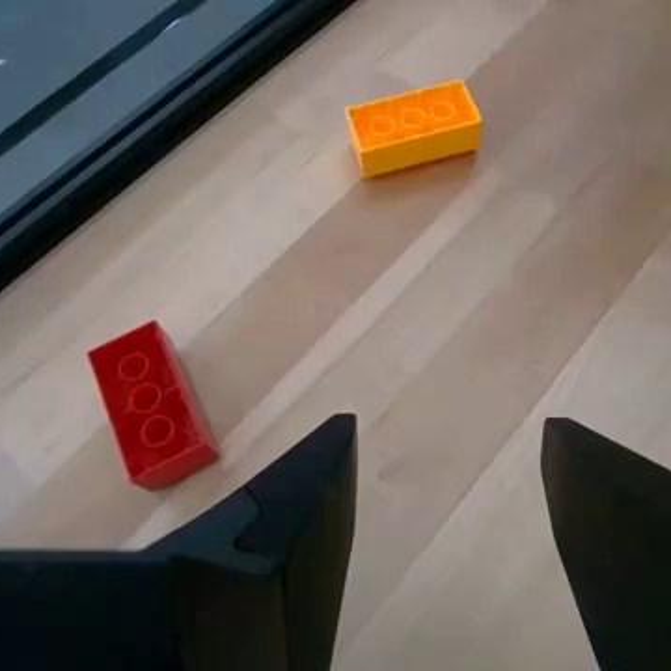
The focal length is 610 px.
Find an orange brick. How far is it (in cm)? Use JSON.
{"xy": [412, 127], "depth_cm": 30.3}
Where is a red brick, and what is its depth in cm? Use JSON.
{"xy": [153, 399], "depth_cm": 25.0}
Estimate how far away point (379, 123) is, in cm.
30.5
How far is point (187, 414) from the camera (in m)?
0.25
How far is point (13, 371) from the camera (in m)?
0.28
